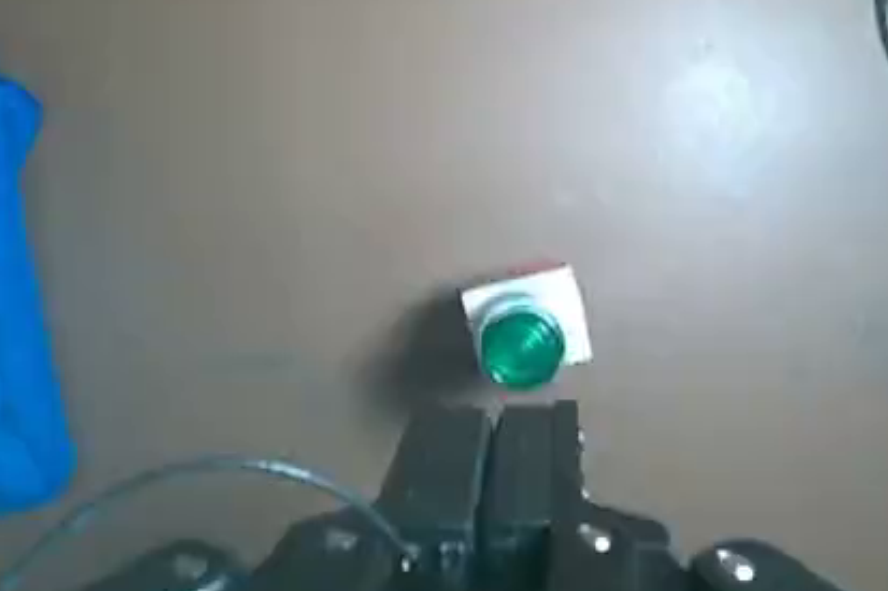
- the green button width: 23 mm
